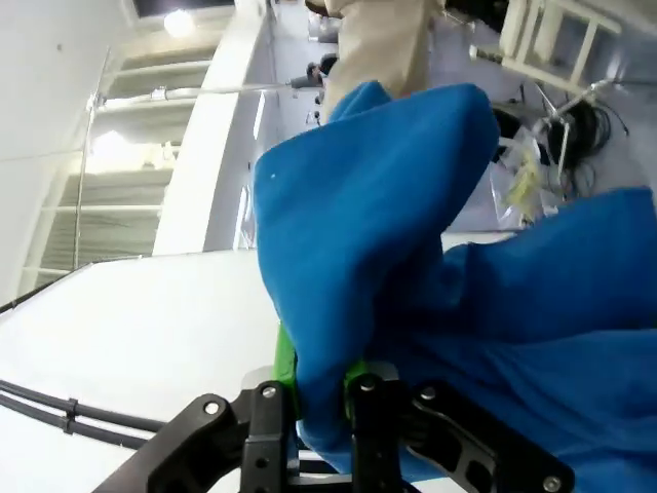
distance from camera to pixel 181,119: 3.72 m
pixel 222,162 distance from viewpoint: 2.97 m
pixel 149,65 depth from viewpoint: 3.93 m
pixel 98,87 z-depth: 3.35 m
pixel 197,33 depth value: 3.94 m
